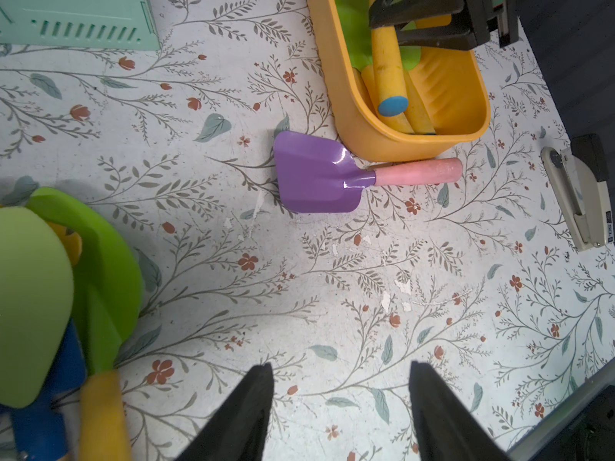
Looking through the gripper camera, what's the vertical distance between the gripper's aim line and the purple shovel? (Unit: cm) Answer in JSON. Count up as positive.
=> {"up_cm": 1.8}
If you want to line up with the purple shovel, is it a left or a right move? Answer in JSON.
=> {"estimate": "left"}
teleop check: sideways distance from claw to the stapler located at x=577, y=165? (Unit: cm) Answer in JSON. Use signs: + is right.
=> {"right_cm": 33.5}
what move, relative to the hand itself, reaches the pink handle
(Unit: cm) Answer in JSON. Count right and up and forward as positive.
=> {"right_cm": 9.5, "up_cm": 1.8, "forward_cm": 20.1}
